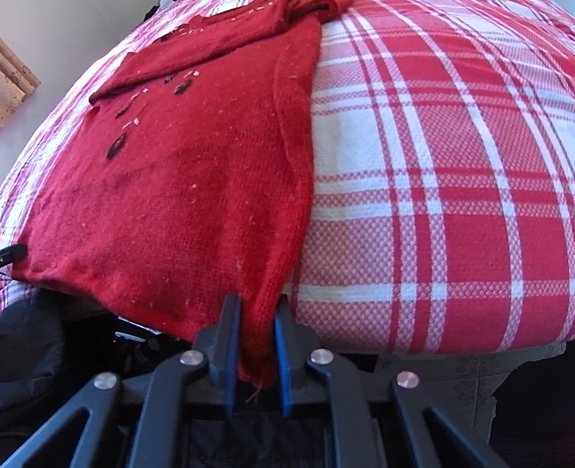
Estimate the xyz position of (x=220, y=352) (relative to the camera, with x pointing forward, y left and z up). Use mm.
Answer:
(79, 20, -36)

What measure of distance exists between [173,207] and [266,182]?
5.6 cm

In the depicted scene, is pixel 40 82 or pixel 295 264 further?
pixel 40 82

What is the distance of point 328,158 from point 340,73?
7.5 centimetres

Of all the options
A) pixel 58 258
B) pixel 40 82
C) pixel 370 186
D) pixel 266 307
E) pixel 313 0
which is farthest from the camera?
pixel 40 82

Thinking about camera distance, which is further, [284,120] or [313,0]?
[313,0]

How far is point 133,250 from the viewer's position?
0.494 feet

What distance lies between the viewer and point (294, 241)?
0.402 feet

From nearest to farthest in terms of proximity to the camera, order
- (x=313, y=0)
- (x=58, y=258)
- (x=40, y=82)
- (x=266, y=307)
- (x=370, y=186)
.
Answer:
1. (x=266, y=307)
2. (x=370, y=186)
3. (x=58, y=258)
4. (x=313, y=0)
5. (x=40, y=82)

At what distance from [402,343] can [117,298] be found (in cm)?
15.4

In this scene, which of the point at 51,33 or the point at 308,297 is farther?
the point at 51,33

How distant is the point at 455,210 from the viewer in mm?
111

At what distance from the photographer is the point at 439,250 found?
0.108m

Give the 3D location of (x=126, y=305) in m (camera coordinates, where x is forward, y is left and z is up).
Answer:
(0.140, 0.092, -0.042)

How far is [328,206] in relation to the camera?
134mm

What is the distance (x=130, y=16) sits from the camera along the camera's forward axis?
1.413m

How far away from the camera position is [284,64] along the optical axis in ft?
0.581

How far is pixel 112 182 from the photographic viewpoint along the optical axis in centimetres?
19.4

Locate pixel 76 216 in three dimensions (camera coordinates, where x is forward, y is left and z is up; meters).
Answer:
(0.197, 0.185, 0.016)

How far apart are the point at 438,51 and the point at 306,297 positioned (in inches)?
7.57

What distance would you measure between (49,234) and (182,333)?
201 millimetres

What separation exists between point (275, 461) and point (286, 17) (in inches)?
14.20

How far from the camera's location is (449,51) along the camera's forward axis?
0.147m
